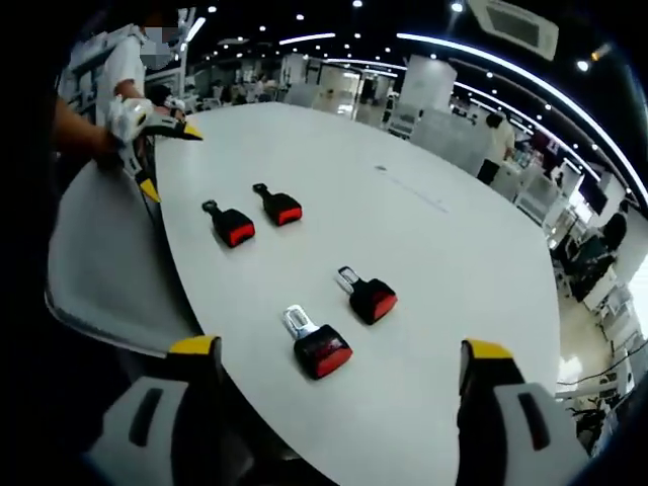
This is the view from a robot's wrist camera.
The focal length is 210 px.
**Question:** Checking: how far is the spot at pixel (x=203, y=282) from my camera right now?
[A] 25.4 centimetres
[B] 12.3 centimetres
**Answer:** [A] 25.4 centimetres

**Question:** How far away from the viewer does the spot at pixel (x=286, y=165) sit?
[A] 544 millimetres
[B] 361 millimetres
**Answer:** [A] 544 millimetres

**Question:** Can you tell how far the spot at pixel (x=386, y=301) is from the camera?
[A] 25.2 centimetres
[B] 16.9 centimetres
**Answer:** [A] 25.2 centimetres

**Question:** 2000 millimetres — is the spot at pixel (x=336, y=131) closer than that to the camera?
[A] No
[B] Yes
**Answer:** [B] Yes

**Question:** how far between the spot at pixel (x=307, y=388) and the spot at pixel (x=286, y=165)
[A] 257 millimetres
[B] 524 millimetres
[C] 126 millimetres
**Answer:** [B] 524 millimetres

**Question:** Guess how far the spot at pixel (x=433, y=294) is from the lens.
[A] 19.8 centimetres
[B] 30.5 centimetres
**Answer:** [B] 30.5 centimetres

